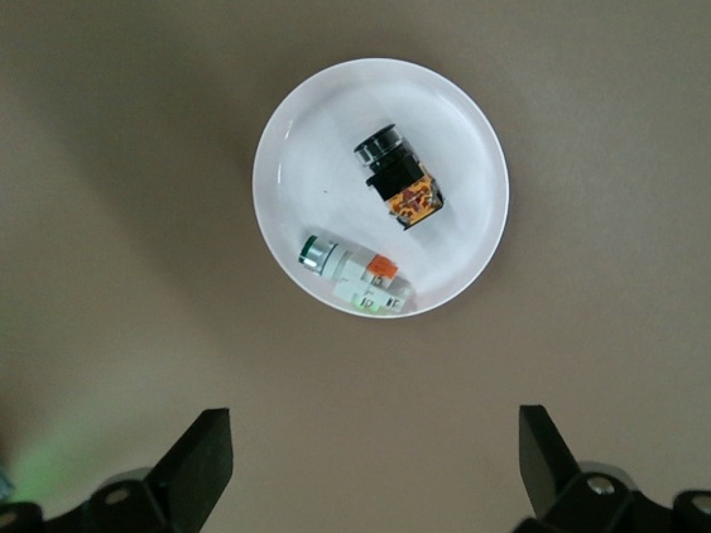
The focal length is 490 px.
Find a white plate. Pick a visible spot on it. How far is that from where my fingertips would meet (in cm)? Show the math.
Where the fingertips would meet: at (374, 414), depth ~ 16.4 cm
White plate: at (310, 191), depth ~ 37.0 cm
Forward = object depth - fingertip depth = 37.0 - 16.4 = 20.6 cm
Right of the fingertips ~ -6.2 cm
Down from the fingertips ~ -9.4 cm
Total distance = sqrt(forward**2 + right**2 + down**2) = sqrt(20.6**2 + (-6.2)**2 + (-9.4)**2) = 23.5 cm
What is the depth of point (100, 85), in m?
0.377
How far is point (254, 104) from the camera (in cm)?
36.2
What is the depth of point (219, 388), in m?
0.425
